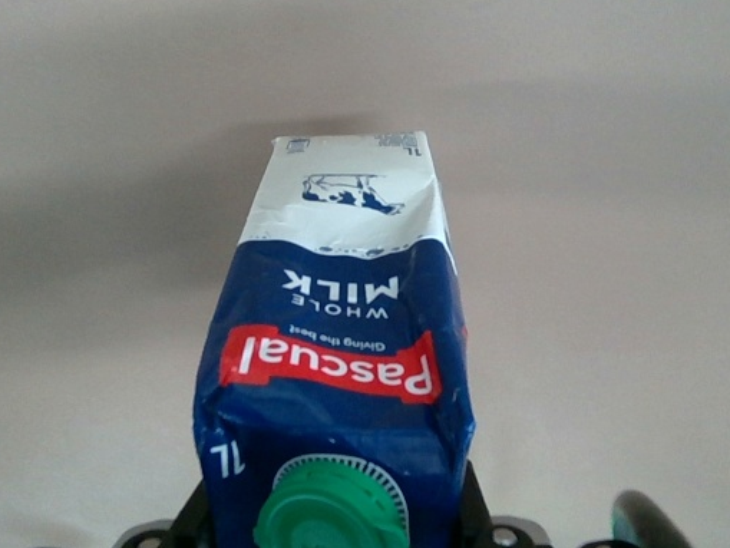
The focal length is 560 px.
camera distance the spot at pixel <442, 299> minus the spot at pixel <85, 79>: -21.6 cm
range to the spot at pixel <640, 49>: 35.4 cm
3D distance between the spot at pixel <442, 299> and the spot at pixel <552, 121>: 27.4 cm
